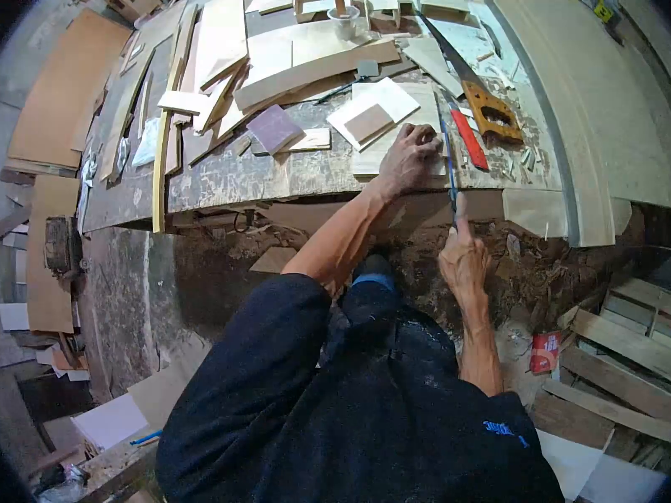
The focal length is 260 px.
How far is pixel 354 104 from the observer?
0.457 m

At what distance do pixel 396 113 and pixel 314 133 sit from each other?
0.556 feet

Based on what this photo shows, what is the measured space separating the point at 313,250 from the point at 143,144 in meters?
0.699

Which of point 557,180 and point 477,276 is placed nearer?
point 477,276

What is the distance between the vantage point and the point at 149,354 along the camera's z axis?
5.865 feet

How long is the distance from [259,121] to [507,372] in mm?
1726

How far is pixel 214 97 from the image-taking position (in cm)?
47.3

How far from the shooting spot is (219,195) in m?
0.522

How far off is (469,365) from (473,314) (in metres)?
0.079

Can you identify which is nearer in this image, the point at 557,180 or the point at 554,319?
the point at 557,180

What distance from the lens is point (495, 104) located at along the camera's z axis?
0.402 metres

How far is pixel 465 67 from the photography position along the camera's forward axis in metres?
0.433

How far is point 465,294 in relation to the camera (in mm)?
337

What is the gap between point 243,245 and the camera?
146.6 cm

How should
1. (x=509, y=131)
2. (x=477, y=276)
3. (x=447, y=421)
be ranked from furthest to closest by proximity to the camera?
1. (x=509, y=131)
2. (x=477, y=276)
3. (x=447, y=421)

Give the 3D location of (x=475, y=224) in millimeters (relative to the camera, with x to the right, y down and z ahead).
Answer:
(714, -135, 1168)

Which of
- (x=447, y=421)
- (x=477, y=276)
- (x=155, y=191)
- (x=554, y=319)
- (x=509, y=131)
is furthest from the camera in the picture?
(x=554, y=319)

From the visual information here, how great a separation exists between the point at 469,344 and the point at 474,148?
0.361 m

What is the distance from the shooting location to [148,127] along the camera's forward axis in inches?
22.38

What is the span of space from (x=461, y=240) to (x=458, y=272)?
49mm

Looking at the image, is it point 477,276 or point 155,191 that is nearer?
point 477,276

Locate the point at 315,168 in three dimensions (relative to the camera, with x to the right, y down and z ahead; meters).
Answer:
(-0.040, -0.163, 0.486)

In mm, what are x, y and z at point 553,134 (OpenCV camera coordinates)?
(520, -281, 398)
